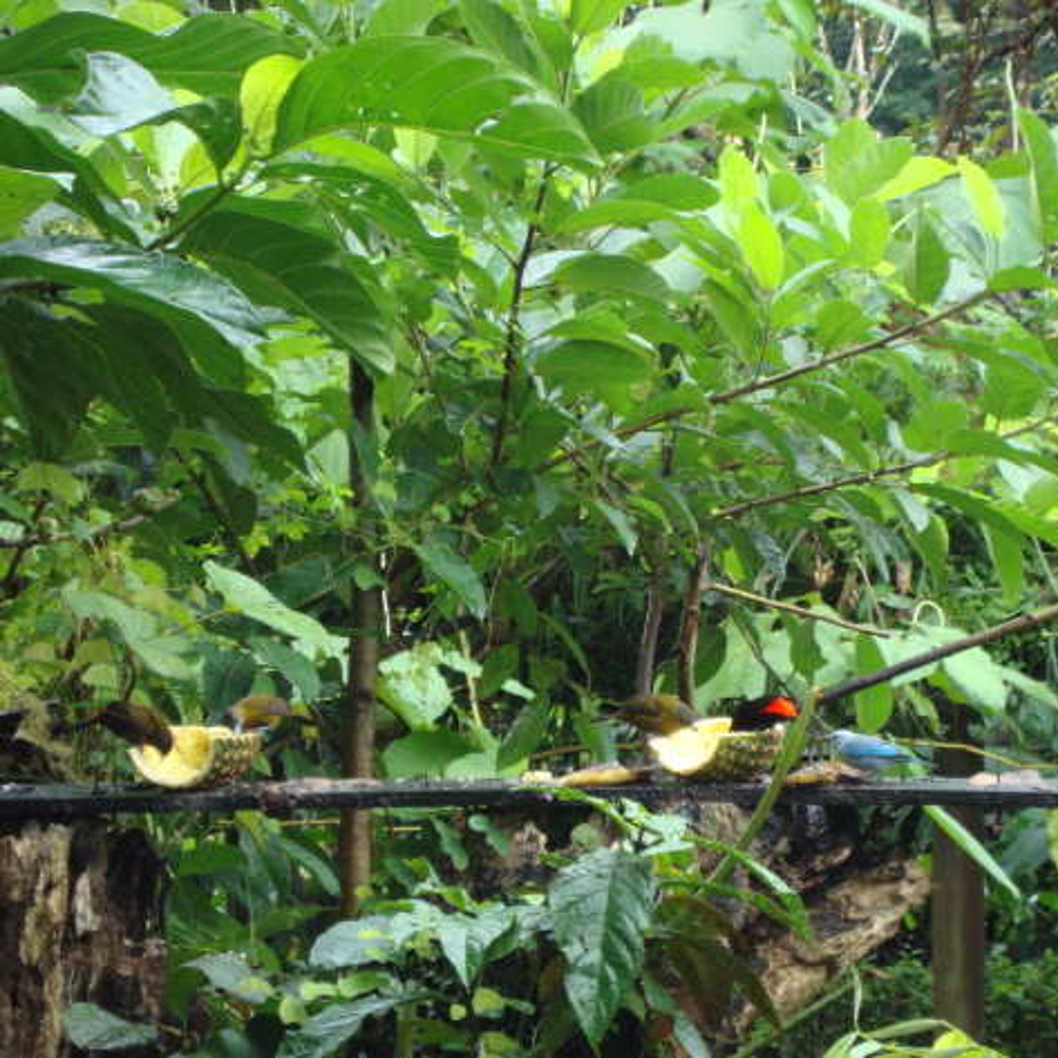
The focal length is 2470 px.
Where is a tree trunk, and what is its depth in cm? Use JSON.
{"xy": [361, 660], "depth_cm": 350.4}
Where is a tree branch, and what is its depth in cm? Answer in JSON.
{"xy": [515, 323], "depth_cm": 307.3}
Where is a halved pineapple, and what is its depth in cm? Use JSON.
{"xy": [716, 750], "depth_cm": 306.1}
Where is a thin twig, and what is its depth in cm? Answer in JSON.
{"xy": [786, 374], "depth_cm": 313.9}
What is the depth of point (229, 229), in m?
2.472
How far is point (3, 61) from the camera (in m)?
2.238
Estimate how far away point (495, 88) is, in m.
2.316
